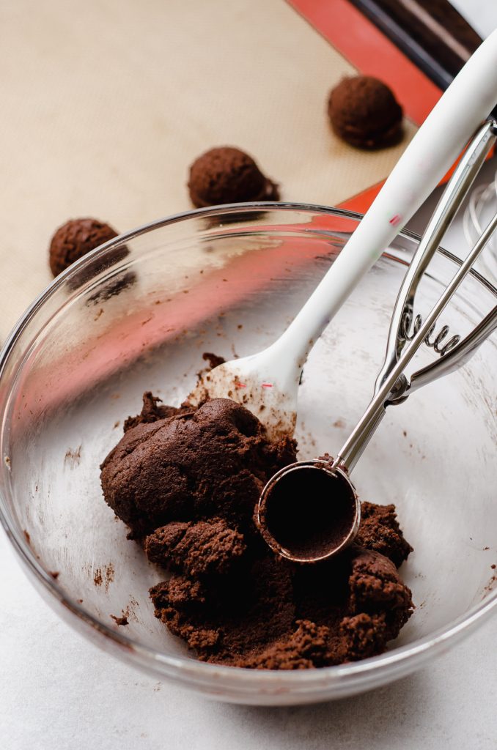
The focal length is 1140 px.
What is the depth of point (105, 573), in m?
0.486
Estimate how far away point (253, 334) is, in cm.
56.2
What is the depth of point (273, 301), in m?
0.561
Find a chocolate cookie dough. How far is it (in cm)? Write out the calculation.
Position in the image: (227, 553)
Opposite edges: (122, 438), (374, 654)
Apparent span = √((374 - 122)² + (654 - 438)²) = 332 px
True span ≈ 13.5 cm
Depth = focal length · true span / apparent span = 1140 · 13.5 / 332 = 46.4 cm
